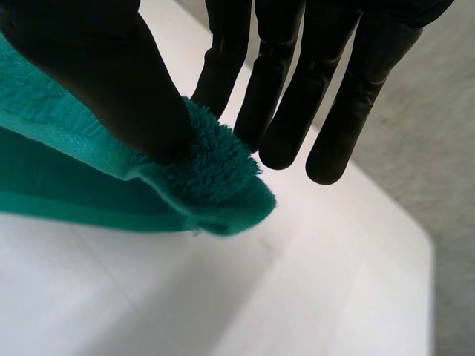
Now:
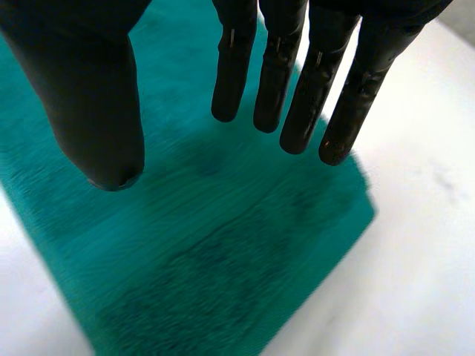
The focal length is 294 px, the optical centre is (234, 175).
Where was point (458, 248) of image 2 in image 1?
[264, 299]
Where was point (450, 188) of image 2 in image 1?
[270, 249]
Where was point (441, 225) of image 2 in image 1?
[254, 281]
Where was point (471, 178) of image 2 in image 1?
[291, 240]
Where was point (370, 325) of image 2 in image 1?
out of view
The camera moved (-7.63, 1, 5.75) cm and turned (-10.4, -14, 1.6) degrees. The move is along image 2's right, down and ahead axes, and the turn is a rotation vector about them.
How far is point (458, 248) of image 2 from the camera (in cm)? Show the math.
Same point in image 1: (264, 299)
Lens distortion: small
With the camera's turn undone = (264, 299) rotated by (10.4, 14, -1.6) degrees = (339, 243)
Shift in x = 339 − 458 = -119 px
Pixels from centre = 339 − 234 = 105 px
Depth = (focal length × move right − pixels from centre × move ahead) / shift = (294 × (-7.63) − 105 × 5.75) / (-119) = (-2243.22 − 603.75) / (-119) = -2846.97 / (-119) = 23.9 cm
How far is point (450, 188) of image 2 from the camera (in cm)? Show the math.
Same point in image 1: (270, 249)
Lens distortion: small
With the camera's turn undone = (270, 249) rotated by (10.4, 14, -1.6) degrees = (346, 195)
Shift in x = 346 − 450 = -104 px
Pixels from centre = 346 − 234 = 112 px
Depth = (focal length × move right − pixels from centre × move ahead) / shift = (294 × (-7.63) − 112 × 5.75) / (-104) = (-2243.22 − 644) / (-104) = -2887.22 / (-104) = 27.8 cm
